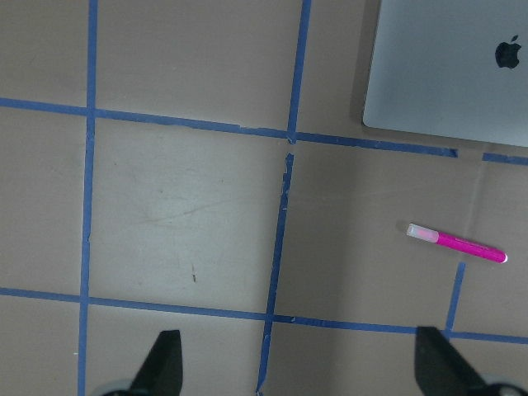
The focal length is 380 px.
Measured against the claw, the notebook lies right.
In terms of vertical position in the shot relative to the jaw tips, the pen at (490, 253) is further up.
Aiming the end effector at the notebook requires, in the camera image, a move up.
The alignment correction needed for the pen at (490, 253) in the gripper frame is 0.271 meters to the right and 0.048 meters down.
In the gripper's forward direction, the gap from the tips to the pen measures 0.325 meters.
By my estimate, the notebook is 0.446 meters from the camera.
